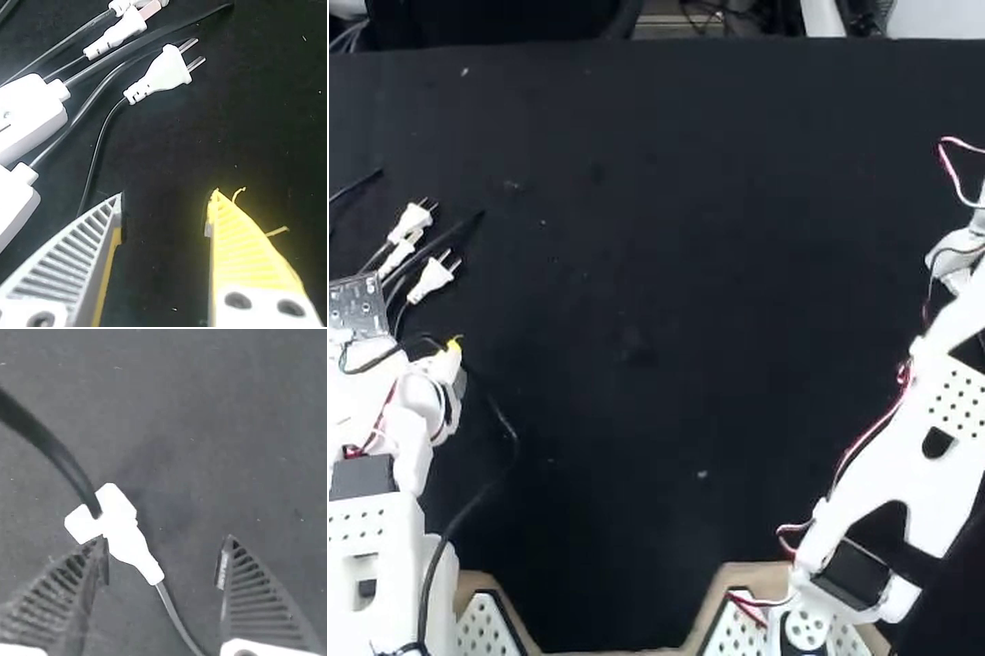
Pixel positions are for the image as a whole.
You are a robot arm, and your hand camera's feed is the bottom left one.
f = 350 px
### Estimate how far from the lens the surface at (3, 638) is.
8.0 cm

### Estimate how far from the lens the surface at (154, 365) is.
18.8 cm

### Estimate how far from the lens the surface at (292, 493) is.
20.0 cm

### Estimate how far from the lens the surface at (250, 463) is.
19.7 cm

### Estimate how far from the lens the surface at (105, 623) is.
19.5 cm

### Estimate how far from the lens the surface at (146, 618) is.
19.7 cm

